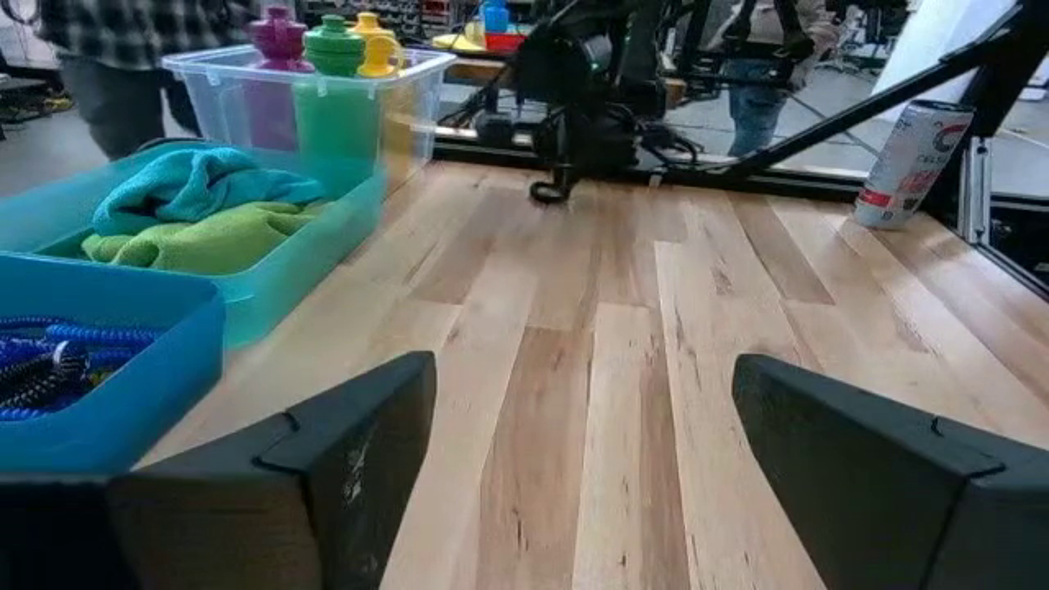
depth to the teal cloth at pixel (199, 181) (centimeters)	45
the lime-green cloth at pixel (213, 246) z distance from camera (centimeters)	40
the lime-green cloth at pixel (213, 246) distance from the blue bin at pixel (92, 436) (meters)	0.19
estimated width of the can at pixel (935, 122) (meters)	0.08
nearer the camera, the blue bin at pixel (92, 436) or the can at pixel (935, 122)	blue bin
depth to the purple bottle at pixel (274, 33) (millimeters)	578
